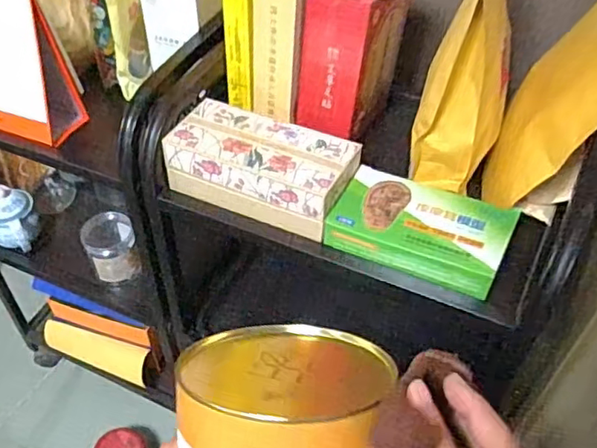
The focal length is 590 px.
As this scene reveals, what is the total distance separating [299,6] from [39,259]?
710mm

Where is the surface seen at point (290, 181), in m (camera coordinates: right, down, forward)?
(-0.010, -0.042, 0.601)

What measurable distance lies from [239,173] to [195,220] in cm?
13.5

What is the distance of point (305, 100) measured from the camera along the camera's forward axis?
0.722m

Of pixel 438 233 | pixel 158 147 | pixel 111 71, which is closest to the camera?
pixel 438 233

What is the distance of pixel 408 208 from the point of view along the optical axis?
2.009 ft

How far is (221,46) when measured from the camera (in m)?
0.726

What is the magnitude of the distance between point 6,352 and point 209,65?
0.965m

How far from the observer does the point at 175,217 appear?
0.716m

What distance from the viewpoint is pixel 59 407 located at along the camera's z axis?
1.173 meters

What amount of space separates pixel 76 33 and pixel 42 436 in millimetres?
811

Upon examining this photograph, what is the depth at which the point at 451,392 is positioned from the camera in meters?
0.300

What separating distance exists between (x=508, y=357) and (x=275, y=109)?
0.413m

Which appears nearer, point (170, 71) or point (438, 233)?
point (438, 233)

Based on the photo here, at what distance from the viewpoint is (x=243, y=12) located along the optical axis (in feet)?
2.171

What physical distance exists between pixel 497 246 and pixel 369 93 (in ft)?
0.810

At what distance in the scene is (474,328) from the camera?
76.2cm

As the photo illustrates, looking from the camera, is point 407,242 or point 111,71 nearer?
point 407,242

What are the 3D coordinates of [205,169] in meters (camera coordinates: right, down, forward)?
(-0.101, -0.058, 0.637)

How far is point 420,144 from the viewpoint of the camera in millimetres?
663

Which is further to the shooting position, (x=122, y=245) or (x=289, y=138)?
(x=122, y=245)

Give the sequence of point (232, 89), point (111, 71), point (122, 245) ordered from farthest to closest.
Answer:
point (122, 245) > point (111, 71) > point (232, 89)

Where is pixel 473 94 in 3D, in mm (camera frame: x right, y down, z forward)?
(165, -122, 611)
